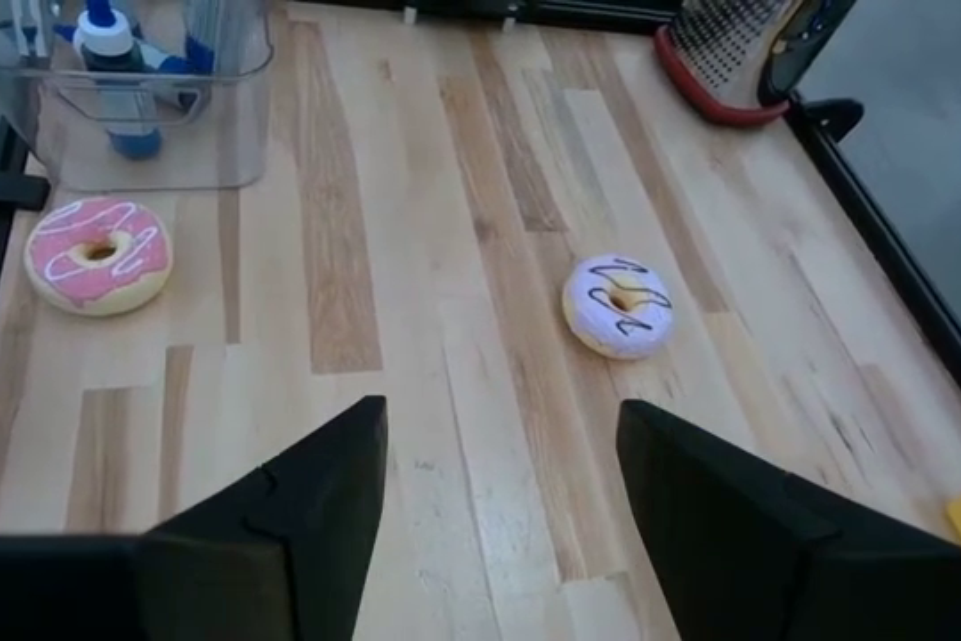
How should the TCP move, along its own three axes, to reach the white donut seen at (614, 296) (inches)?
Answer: 4.4 inches right / 3.0 inches down / 12.4 inches forward
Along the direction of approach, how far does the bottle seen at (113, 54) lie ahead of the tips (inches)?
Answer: roughly 11.8 inches
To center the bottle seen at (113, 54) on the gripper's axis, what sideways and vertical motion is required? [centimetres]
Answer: 22.4 centimetres left / 8.9 centimetres up
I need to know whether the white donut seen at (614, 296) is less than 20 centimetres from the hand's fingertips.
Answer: no
